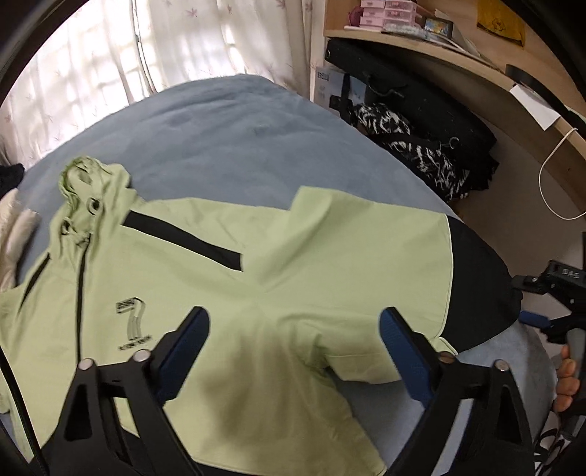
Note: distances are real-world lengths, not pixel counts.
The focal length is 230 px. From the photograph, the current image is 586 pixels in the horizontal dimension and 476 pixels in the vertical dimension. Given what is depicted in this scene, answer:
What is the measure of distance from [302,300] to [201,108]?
61.5cm

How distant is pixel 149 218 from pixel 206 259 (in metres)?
0.124

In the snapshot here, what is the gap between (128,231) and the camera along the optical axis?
0.838 feet

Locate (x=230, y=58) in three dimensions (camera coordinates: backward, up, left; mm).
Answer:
(-810, 959, 311)

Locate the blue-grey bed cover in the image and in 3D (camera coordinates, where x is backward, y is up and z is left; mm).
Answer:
[227,124], at (-451, 284, 150)

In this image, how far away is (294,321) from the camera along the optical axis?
18.5 cm

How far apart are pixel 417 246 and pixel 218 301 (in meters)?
0.240

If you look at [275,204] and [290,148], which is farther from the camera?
[290,148]

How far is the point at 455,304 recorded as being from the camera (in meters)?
0.204

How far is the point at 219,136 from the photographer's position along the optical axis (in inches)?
16.44

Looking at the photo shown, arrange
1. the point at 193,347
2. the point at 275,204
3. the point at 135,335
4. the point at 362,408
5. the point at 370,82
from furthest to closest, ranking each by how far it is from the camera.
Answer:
the point at 370,82 → the point at 275,204 → the point at 135,335 → the point at 362,408 → the point at 193,347

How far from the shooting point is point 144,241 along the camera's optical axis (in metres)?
0.249

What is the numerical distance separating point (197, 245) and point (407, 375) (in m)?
0.241

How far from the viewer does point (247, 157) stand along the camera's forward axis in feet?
1.198

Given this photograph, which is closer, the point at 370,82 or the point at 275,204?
the point at 275,204

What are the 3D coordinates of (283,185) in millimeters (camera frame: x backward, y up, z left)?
(-317, 89, 12)

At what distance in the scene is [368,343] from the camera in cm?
17.1

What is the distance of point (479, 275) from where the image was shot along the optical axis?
8.96 inches
